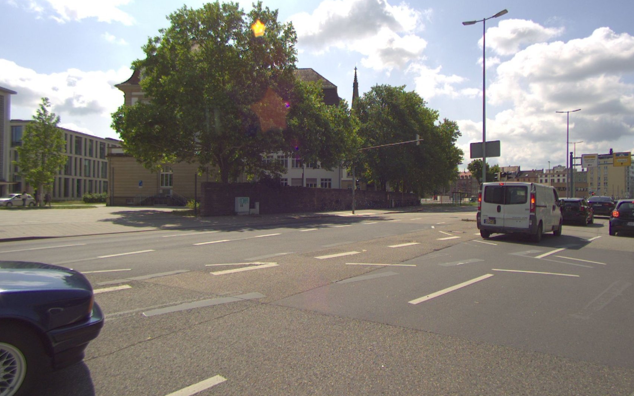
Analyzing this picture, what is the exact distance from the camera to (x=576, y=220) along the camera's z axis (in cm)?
2137

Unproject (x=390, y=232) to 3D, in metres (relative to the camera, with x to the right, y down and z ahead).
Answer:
(2.72, 1.23, 13.74)

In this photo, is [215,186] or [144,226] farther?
[215,186]

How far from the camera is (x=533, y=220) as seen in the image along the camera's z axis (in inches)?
496

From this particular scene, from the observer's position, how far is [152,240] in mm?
11648

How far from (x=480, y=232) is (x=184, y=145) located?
2357cm

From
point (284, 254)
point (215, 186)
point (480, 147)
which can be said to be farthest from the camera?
point (215, 186)

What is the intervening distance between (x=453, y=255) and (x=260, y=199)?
22524mm

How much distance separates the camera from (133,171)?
4363 cm

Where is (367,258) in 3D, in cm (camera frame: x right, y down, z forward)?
(114, 131, 842)

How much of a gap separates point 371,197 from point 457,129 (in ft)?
66.5

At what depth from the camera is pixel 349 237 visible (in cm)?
1209

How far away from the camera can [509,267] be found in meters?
7.64

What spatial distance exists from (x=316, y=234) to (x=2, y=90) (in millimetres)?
47596

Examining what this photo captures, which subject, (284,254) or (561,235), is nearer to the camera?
(284,254)

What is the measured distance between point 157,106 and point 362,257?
20246mm

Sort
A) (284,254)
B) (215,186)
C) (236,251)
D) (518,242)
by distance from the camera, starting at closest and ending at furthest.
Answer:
(284,254) < (236,251) < (518,242) < (215,186)

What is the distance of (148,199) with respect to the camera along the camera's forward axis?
139 ft

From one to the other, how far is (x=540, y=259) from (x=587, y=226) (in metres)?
13.2

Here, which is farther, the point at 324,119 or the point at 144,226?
the point at 324,119

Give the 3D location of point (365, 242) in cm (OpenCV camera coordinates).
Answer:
(142, 126, 1092)

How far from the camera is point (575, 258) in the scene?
8.76 metres

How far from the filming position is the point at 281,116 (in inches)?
977
